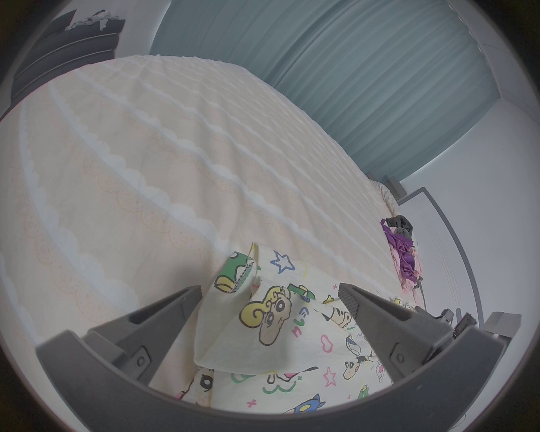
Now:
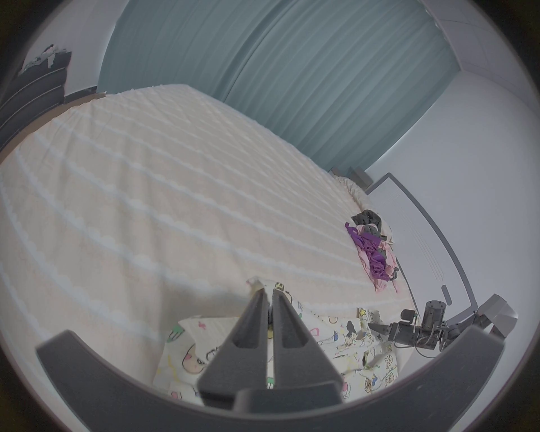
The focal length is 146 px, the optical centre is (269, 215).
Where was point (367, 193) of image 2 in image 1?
[399, 204]
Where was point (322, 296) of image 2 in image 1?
[367, 269]
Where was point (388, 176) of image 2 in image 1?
[422, 191]
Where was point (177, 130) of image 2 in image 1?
[244, 94]
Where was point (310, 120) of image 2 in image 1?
[355, 120]
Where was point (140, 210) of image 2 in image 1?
[220, 134]
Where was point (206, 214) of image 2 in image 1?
[277, 159]
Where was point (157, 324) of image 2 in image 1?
[227, 233]
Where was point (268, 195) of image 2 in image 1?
[323, 168]
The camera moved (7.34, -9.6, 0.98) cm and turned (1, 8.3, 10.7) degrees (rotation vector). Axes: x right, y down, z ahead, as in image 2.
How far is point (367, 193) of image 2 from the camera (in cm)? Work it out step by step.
In image 1: (399, 204)
Lens distortion: too large to triangulate
Depth by eye ~ 145.3 cm
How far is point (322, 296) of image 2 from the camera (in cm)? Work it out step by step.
In image 1: (367, 269)
Lens distortion: too large to triangulate
Depth by eye ~ 29.5 cm
